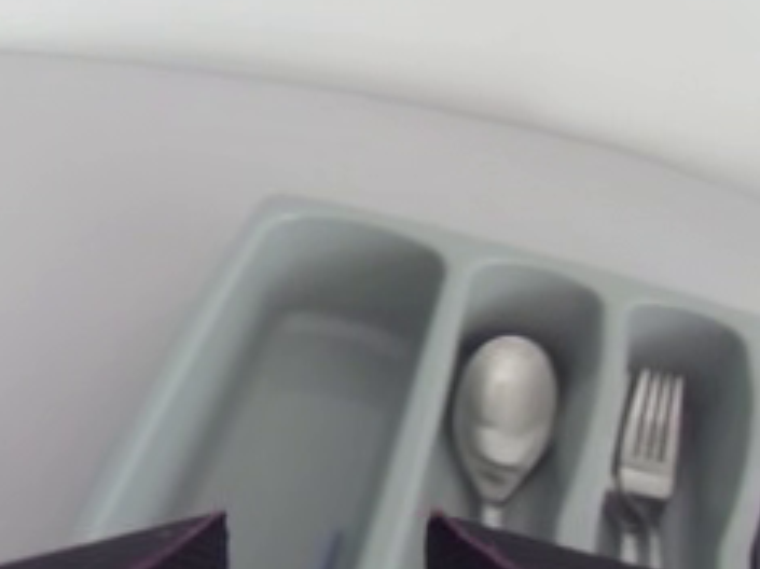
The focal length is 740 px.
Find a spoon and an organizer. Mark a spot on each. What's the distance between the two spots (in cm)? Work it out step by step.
Spoon: pixel (506, 402), depth ≈ 28.3 cm
Organizer: pixel (289, 434), depth ≈ 29.1 cm
Difference in the image plane ≈ 8.6 cm
Depth difference = 29.1 - 28.3 = 0.8 cm
Total distance = √(difference in the image plane² + depth difference²) = √(8.6² + 0.8²) = 8.6 cm
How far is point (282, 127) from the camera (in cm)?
46.7
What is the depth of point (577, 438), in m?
0.259
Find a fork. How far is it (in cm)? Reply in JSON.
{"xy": [648, 438], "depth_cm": 28.7}
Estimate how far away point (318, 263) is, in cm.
31.3
